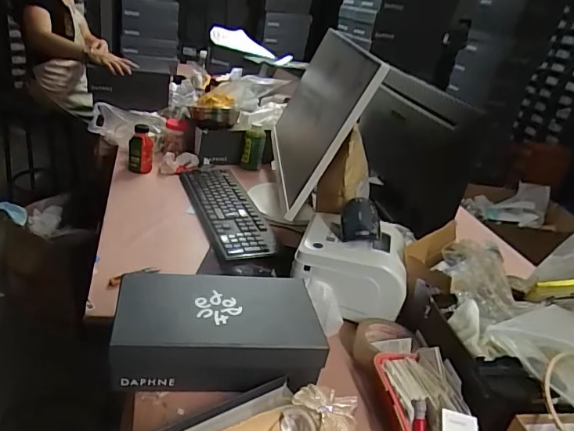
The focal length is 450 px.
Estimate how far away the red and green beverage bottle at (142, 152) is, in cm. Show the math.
Edges: (141, 124), (140, 173)
Actual span ≈ 13.7 cm
Span in the image = √((141 - 140)² + (173 - 124)²) = 49 px
Distance = focal length × actual span / span in the image = 450 × 13.7 / 49 = 125.8 cm
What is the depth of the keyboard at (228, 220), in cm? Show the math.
Edges: (206, 168), (252, 258)
Actual span ≈ 24.7 cm
Span in the image = √((252 - 206)² + (258 - 168)²) = 101 px
Distance = focal length × actual span / span in the image = 450 × 24.7 / 101 = 110.0 cm
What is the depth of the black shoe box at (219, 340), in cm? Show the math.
Edges: (109, 341), (328, 341)
Actual span ≈ 33.3 cm
Span in the image = 328 - 109 = 219 px
Distance = focal length × actual span / span in the image = 450 × 33.3 / 219 = 68.4 cm
